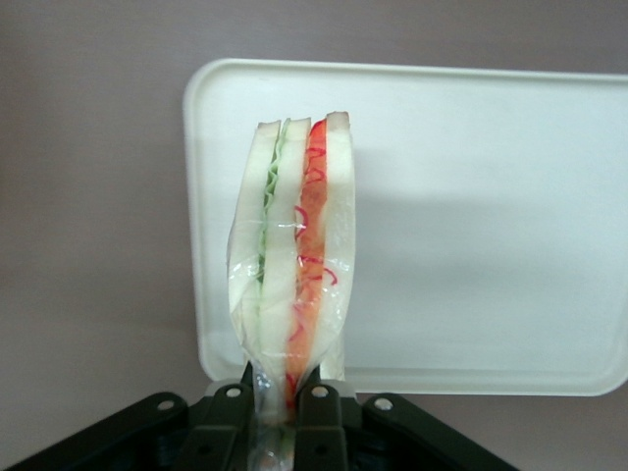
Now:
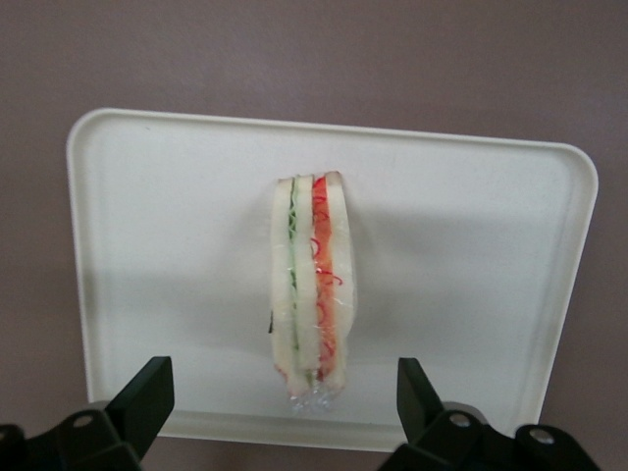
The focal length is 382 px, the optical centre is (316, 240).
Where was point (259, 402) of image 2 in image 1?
[366, 350]
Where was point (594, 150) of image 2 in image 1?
out of view
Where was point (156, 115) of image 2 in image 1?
[275, 64]
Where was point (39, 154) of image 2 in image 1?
[155, 110]
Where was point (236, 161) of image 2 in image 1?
[353, 108]
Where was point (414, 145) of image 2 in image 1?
[530, 85]
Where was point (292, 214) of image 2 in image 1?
moved
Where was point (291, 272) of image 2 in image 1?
moved
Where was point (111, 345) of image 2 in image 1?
[223, 301]
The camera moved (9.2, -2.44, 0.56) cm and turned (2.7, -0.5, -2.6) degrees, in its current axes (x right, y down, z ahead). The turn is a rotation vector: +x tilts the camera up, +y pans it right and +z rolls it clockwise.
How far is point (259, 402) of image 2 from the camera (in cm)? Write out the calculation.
In image 1: (366, 350)
Lens distortion: small
With the camera's turn undone = (366, 350) rotated by (-2.7, 0.5, 2.6) degrees = (365, 372)
Parallax in x = 365 - 259 = 106 px
Pixels from centre = 365 - 316 = 49 px
Depth = (focal length * move right - pixels from centre * move ahead) / parallax = (382 * 9.2 - 49 * 0.56) / 106 = (3514.4 - 27.44) / 106 = 3486.96 / 106 = 32.9 cm
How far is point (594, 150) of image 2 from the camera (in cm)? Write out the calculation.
In image 1: out of view, so can't triangulate
Depth: about 27.2 cm
